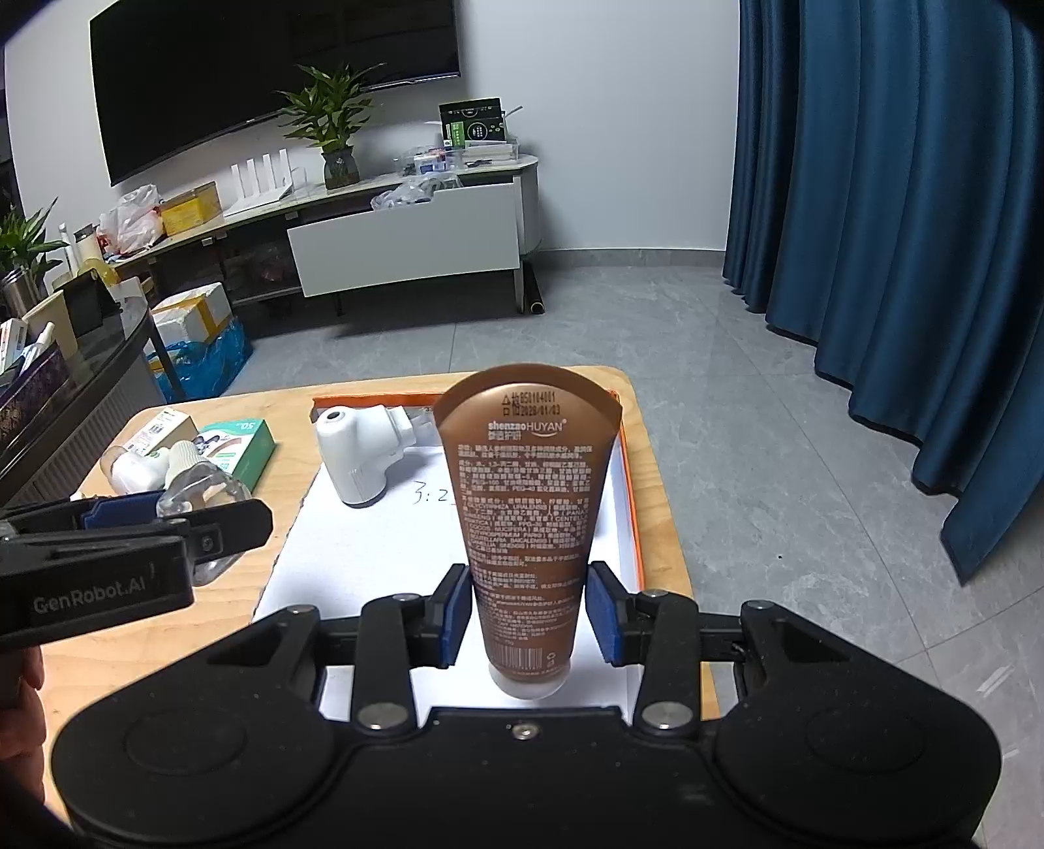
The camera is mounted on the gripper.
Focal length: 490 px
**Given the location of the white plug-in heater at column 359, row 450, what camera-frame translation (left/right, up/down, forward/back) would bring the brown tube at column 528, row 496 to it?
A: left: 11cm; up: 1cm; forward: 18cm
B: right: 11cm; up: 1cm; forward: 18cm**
A

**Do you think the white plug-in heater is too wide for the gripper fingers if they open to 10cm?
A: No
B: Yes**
A

